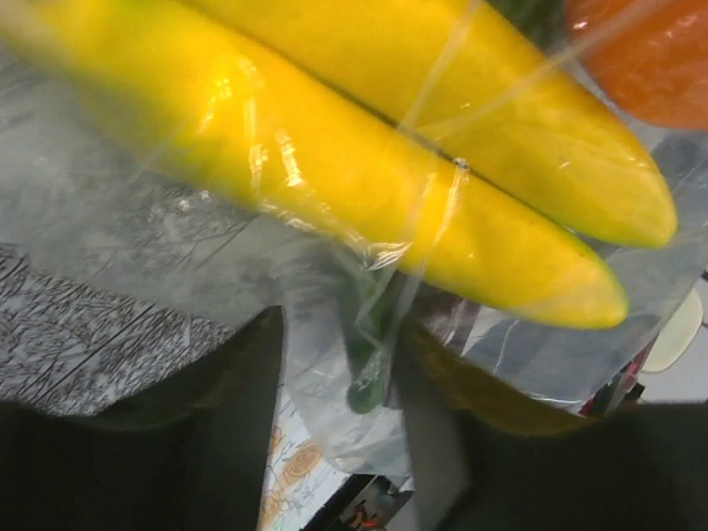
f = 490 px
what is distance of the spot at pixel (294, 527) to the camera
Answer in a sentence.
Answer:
The estimated depth of the spot at pixel (294, 527) from the camera is 27.9 cm.
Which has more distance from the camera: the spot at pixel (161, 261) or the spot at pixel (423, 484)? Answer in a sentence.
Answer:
Of the spot at pixel (423, 484) and the spot at pixel (161, 261), the more remote from the camera is the spot at pixel (161, 261).
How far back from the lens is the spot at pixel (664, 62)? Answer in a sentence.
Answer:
The image puts the spot at pixel (664, 62) at a depth of 11.5 cm.
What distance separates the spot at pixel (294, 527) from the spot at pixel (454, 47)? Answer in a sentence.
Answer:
Between the spot at pixel (294, 527) and the spot at pixel (454, 47), the distance is 27.2 cm.
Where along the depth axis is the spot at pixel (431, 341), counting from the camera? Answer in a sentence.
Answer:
From the viewpoint of this photo, the spot at pixel (431, 341) is 11.5 cm away.
